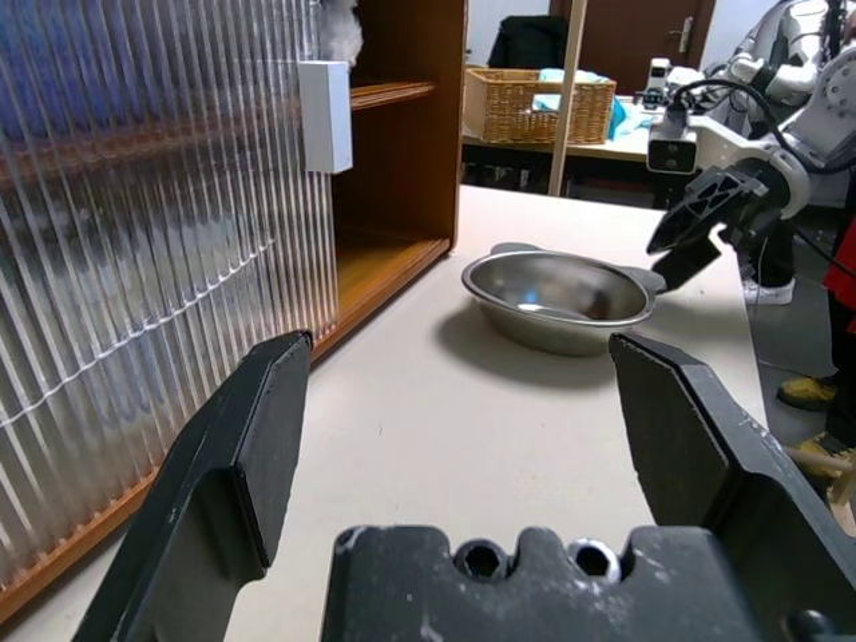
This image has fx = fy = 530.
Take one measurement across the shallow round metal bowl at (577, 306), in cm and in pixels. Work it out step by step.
Real size ≈ 13.3 cm
Opposite edges: (463, 282), (642, 320)
Apparent size = √((642 - 463)² + (320 - 282)²) = 183 px
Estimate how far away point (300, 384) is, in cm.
10.1
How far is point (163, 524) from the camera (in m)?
0.06
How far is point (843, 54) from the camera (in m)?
0.41
